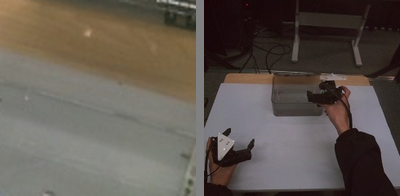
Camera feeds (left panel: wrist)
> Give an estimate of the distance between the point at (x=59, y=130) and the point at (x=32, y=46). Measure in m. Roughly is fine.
about 0.06 meters
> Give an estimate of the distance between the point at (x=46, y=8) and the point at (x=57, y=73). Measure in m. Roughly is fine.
about 0.08 meters
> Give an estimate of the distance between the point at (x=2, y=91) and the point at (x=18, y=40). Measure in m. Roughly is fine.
about 0.05 meters
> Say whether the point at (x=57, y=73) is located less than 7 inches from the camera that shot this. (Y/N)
N
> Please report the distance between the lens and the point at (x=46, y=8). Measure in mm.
about 282 millimeters
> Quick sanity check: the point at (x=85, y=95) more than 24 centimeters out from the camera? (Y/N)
Y
